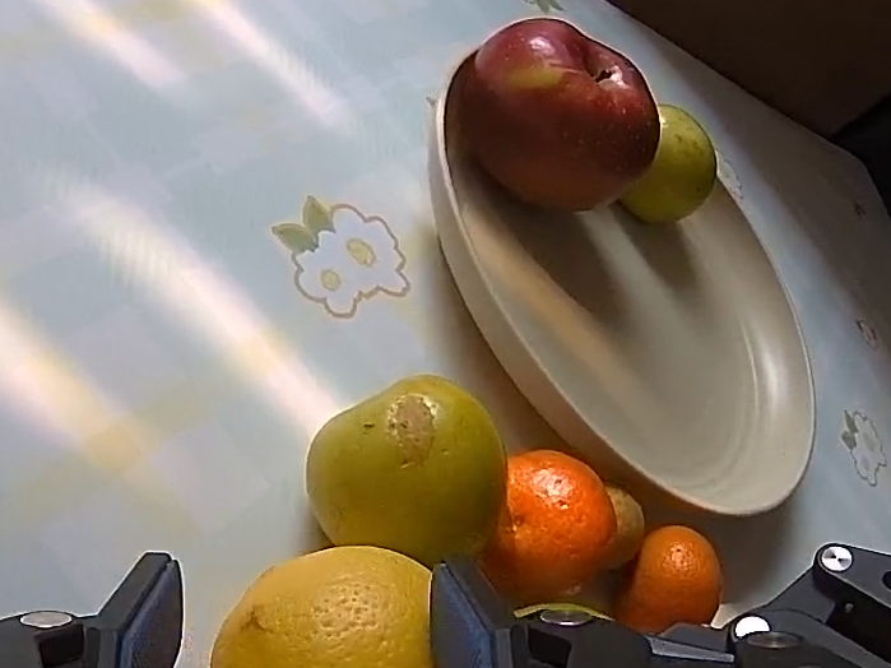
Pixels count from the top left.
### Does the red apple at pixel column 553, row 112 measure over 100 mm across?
no

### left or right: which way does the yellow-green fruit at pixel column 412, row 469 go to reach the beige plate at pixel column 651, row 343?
right

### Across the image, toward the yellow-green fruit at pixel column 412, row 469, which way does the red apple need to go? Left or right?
left

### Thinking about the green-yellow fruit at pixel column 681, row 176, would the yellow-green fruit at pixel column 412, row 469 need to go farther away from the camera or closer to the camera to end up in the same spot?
farther

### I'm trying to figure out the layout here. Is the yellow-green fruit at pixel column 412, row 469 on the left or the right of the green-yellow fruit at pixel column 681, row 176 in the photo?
left

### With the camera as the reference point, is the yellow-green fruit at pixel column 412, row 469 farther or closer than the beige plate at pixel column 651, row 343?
closer

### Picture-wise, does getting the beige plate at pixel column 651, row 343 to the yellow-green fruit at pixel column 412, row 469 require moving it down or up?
down

